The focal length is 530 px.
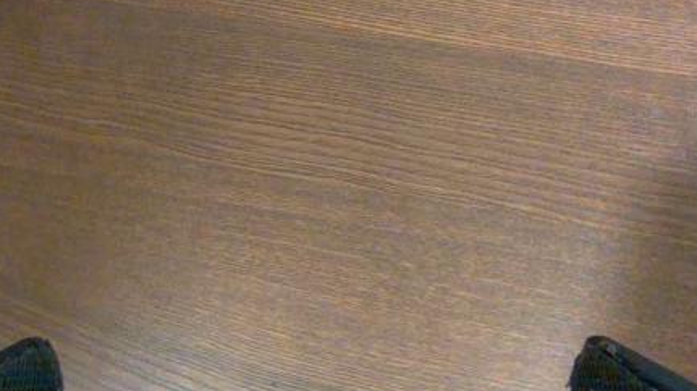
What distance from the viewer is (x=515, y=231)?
334 millimetres

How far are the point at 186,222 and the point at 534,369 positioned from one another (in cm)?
24.0

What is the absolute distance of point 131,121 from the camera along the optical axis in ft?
1.18

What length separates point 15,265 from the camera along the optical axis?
36.1 centimetres

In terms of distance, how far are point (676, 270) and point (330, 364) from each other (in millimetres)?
218

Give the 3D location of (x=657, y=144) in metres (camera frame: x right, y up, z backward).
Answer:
(0.190, 0.032, -0.330)

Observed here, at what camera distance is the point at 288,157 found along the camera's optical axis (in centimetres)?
34.9

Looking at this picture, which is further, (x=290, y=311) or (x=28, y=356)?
(x=290, y=311)

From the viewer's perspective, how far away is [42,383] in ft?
0.29

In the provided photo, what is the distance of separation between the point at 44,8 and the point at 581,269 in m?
0.41

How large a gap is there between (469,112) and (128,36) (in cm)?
24.4

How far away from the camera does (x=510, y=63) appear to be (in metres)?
0.34

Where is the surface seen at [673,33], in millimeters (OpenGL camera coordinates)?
(203, 102, -333)

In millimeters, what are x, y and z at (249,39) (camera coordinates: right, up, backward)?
(-68, 108, -356)

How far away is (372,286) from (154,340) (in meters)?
0.15

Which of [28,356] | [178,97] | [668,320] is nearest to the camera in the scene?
[28,356]

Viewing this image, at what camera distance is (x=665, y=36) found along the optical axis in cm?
33.3

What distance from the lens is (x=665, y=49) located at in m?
0.33

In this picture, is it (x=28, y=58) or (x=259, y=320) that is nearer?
(x=259, y=320)

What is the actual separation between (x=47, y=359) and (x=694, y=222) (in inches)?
13.83

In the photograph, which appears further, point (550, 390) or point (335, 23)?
point (335, 23)

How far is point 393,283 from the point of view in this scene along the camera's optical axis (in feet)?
1.11

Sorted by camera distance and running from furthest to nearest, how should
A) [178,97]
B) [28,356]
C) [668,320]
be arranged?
[178,97] → [668,320] → [28,356]
